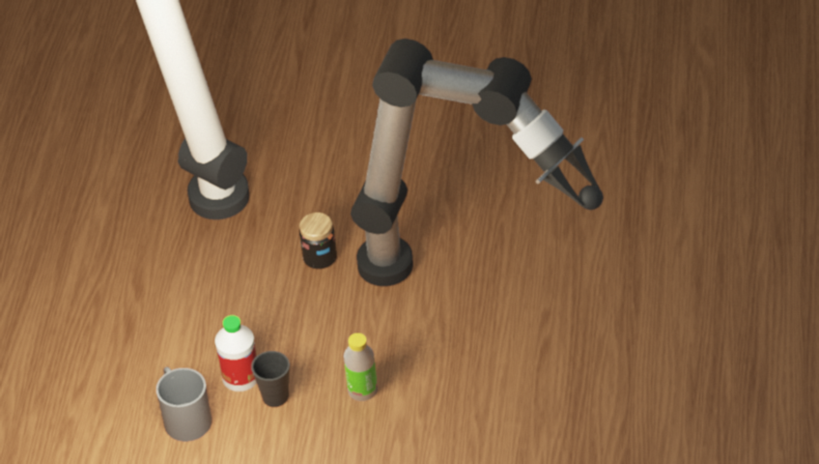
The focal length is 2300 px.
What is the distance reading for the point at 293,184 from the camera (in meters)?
4.388

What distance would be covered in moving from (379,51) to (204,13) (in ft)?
1.271

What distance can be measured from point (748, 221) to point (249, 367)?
38.26 inches

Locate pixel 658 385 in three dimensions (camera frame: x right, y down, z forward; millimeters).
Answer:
(434, 267, 4009)

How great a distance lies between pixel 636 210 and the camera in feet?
14.084

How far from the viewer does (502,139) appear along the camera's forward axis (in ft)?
14.559

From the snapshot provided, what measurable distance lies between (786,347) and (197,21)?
143.4 cm

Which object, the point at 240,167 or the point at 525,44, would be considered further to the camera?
the point at 525,44

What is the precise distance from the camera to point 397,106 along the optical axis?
12.604ft

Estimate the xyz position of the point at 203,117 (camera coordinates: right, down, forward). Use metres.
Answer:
(-0.372, -0.206, 4.147)

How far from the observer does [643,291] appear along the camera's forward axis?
13.637 feet

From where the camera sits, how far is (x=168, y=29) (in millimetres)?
3946

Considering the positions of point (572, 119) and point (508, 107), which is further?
point (572, 119)

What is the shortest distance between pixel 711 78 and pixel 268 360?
111.5 centimetres

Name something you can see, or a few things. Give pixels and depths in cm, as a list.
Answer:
- cup (271, 377): 403.4 cm
- ball (591, 197): 388.3 cm

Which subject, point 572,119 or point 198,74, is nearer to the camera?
point 198,74

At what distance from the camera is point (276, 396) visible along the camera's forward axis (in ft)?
13.110

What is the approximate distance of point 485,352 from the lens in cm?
408.1
